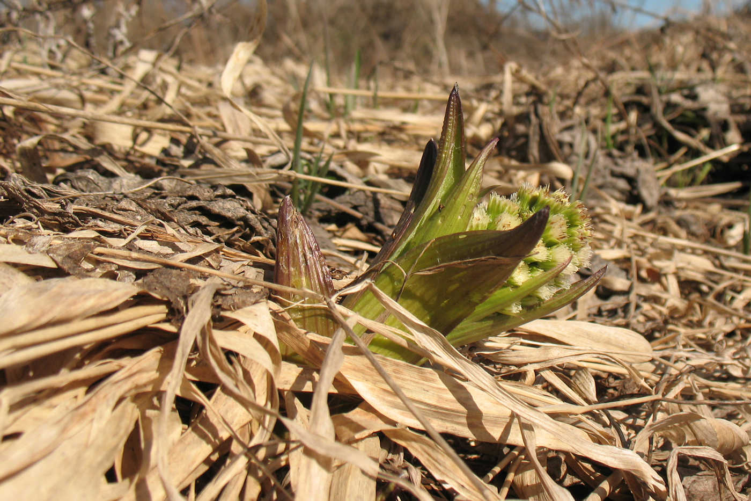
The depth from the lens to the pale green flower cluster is 25 centimetres.
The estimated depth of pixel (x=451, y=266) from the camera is 24 centimetres.
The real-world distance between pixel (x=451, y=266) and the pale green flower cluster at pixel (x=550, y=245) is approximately 4 centimetres.
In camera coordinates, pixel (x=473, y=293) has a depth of 25 centimetres.
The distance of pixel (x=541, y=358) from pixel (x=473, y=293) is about 6 centimetres.
